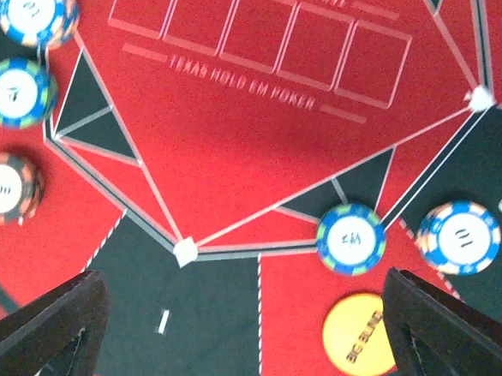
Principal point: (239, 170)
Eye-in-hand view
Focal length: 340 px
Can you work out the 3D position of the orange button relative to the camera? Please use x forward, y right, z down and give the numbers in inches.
(7.8, 2.8, 4.0)
